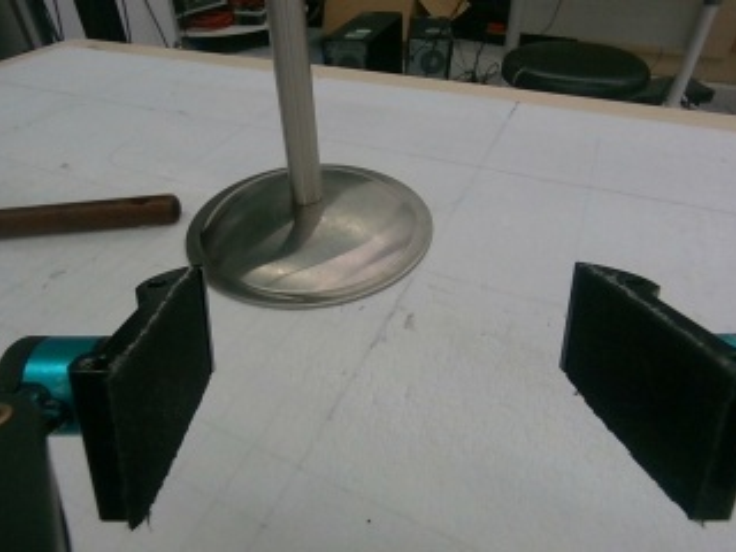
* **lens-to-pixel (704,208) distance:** 31.5 centimeters
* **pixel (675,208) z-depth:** 31.5 centimeters
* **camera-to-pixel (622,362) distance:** 8.8 centimeters
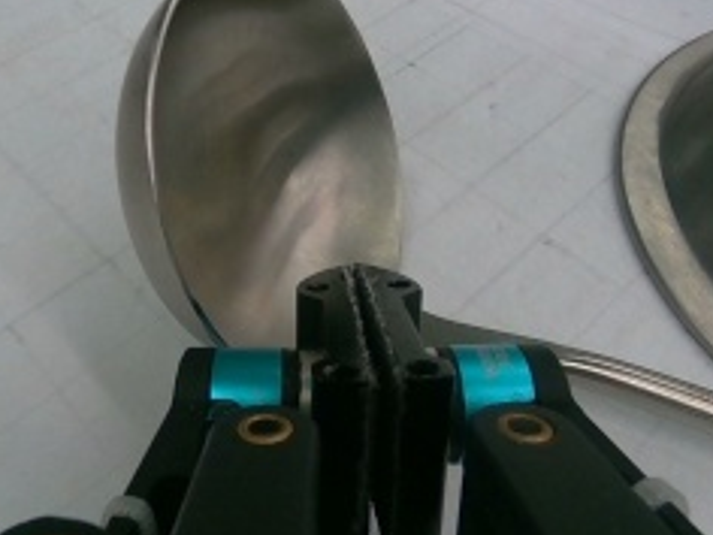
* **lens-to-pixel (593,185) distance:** 15.4 centimeters
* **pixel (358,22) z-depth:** 18.9 centimeters
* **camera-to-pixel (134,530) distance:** 5.7 centimeters
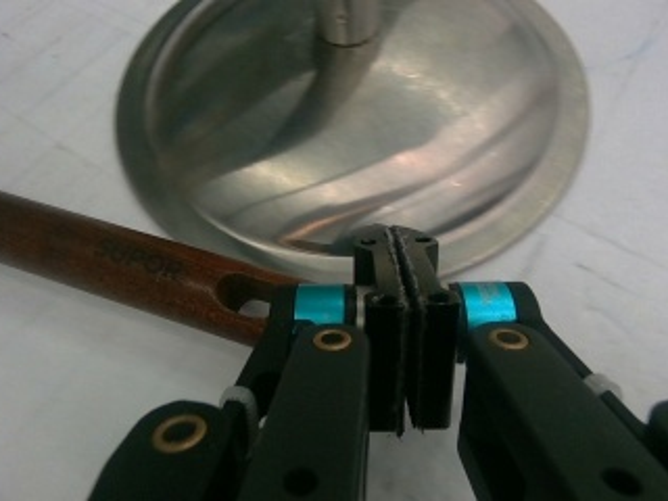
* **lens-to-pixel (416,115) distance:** 12.6 centimeters
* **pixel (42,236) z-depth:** 10.8 centimeters
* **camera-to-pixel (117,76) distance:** 15.4 centimeters
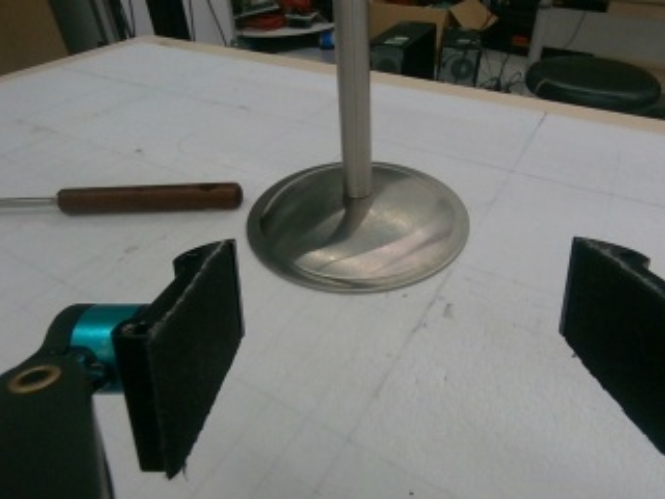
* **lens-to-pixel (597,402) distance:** 19.0 centimeters
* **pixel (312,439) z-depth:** 18.6 centimeters
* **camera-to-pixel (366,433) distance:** 18.6 centimeters
